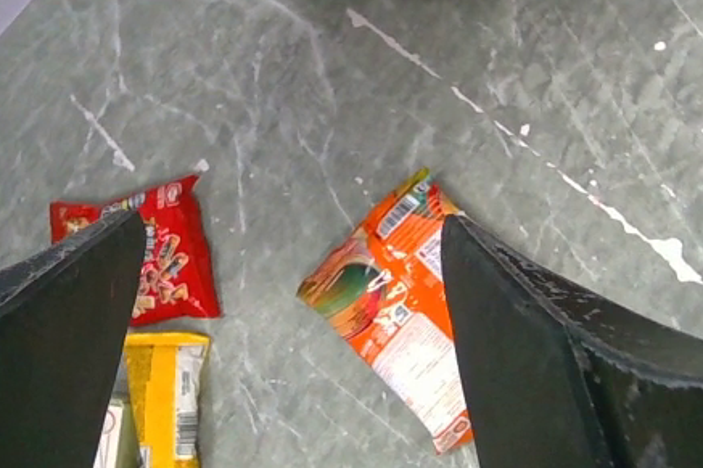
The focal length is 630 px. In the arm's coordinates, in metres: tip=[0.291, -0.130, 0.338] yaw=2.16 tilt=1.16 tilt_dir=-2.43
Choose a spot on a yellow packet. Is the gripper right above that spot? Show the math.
Yellow packet: at (164, 362)
Going straight down, the gripper lands at: (443, 296)
Error right in the picture ~ -0.207 m
Error up in the picture ~ -0.049 m
Picture right, in the arm's axes = (cos(yaw), sin(yaw)) = (cos(2.16), sin(2.16)) = (-0.556, 0.831)
Picture up, in the arm's axes = (-sin(yaw), cos(yaw)) = (-0.831, -0.556)
Move = error right * picture right + error up * picture up = -0.207 * (-0.556, 0.831) + (-0.049) * (-0.831, -0.556) = (0.156, -0.145) m
New position = tip + move = (0.291, -0.130) + (0.156, -0.145) = (0.447, -0.275) m
Distance to move = sqrt(0.156**2 + (-0.145)**2) = 0.213 m
Lined up (within 0.02 m)? 0.213 >= 0.02, so no
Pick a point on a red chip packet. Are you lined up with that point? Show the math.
Red chip packet: at (176, 287)
Going straight down, the gripper lands at: (443, 296)
Error right in the picture ~ -0.200 m
Error up in the picture ~ 0.007 m
Picture right, in the arm's axes = (cos(yaw), sin(yaw)) = (cos(2.16), sin(2.16)) = (-0.556, 0.831)
Picture up, in the arm's axes = (-sin(yaw), cos(yaw)) = (-0.831, -0.556)
Move = error right * picture right + error up * picture up = -0.200 * (-0.556, 0.831) + 0.007 * (-0.831, -0.556) = (0.105, -0.170) m
New position = tip + move = (0.291, -0.130) + (0.105, -0.170) = (0.396, -0.300) m
Distance to move = sqrt(0.105**2 + (-0.170)**2) = 0.200 m
Lined up (within 0.02 m)? 0.200 >= 0.02, so no
